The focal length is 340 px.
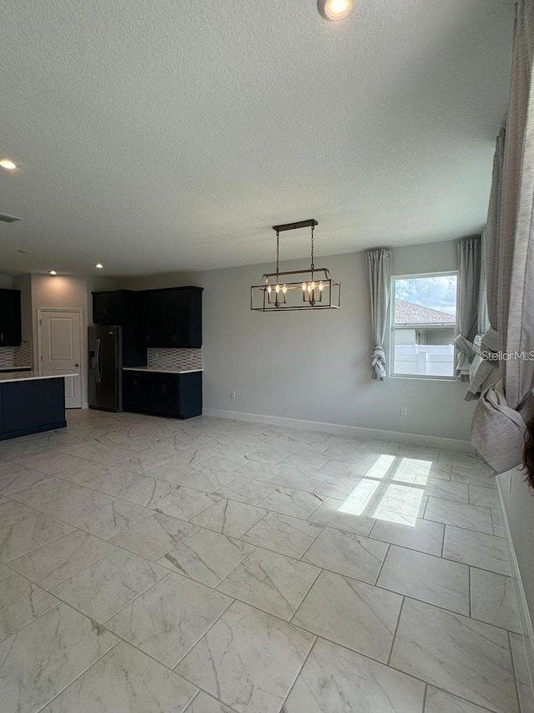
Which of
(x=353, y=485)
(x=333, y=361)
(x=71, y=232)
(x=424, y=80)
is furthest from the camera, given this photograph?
(x=333, y=361)

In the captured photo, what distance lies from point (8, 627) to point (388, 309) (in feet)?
16.2

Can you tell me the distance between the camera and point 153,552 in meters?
2.40

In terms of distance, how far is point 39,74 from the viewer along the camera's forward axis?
1.69 m

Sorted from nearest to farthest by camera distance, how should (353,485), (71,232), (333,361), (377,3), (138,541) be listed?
(377,3), (138,541), (353,485), (71,232), (333,361)

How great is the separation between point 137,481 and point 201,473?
0.66 metres

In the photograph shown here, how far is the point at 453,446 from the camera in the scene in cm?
460

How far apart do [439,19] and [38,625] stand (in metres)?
3.38

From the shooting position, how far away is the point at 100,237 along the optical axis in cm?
442

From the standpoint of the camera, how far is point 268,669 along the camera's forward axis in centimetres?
155

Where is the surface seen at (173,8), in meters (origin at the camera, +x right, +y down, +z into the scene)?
(-0.37, -1.37, 1.36)

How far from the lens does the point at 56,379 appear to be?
222 inches

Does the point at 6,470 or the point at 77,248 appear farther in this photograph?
the point at 77,248

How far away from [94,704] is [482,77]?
3351mm

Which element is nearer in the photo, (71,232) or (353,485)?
(353,485)

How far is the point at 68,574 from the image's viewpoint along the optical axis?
2174mm

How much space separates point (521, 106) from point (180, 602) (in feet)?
9.19

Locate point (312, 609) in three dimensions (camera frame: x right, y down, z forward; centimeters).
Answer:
(25, 139, 190)

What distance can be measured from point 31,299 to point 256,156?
638 cm

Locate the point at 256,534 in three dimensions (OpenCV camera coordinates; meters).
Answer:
(-0.08, 1.35, 2.62)

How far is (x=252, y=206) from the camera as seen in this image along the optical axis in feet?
11.1

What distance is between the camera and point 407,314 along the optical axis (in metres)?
5.00

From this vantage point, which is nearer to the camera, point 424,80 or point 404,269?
point 424,80
